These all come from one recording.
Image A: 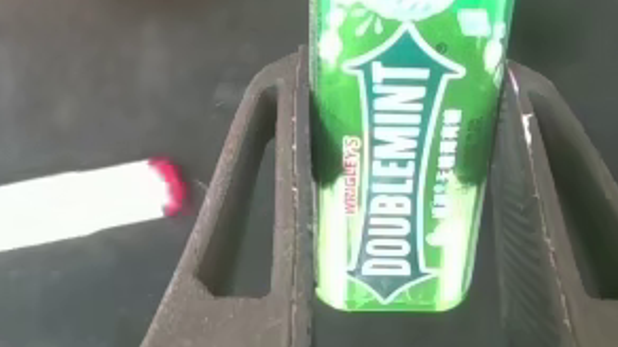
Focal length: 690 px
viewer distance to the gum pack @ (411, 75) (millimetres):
99
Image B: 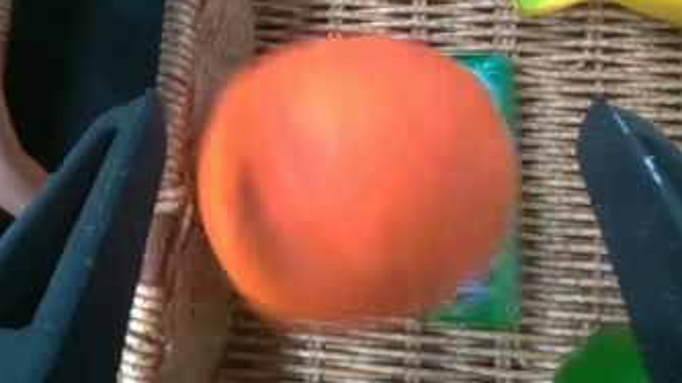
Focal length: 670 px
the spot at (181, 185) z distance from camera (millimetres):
169
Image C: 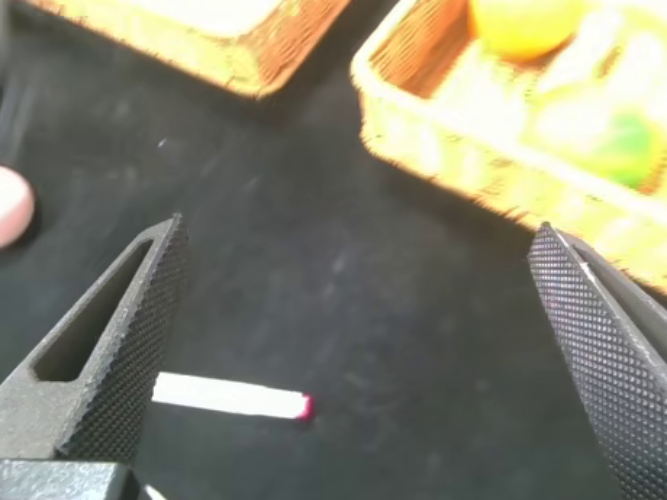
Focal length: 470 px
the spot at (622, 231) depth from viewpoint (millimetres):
256
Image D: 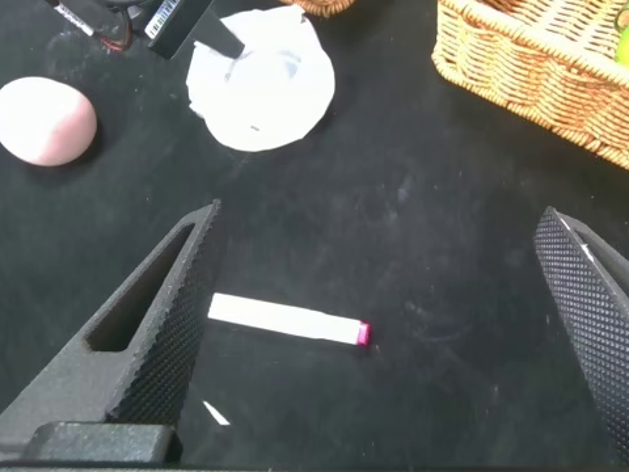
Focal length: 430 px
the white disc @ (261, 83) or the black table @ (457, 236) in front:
black table
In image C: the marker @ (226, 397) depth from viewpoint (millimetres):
290
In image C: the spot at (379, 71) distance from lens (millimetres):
319
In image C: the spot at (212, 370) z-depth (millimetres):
302
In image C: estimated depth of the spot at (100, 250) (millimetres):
354
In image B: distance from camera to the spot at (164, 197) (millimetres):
165
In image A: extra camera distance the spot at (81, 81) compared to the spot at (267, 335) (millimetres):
128
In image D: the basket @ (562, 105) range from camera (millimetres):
237
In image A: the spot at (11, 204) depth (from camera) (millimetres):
215
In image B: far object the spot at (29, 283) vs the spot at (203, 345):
spot at (203, 345)
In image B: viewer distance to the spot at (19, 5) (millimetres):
247
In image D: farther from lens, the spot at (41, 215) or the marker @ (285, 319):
spot at (41, 215)
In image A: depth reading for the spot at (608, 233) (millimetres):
88
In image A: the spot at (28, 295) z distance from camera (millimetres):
240
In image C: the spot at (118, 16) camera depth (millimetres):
406
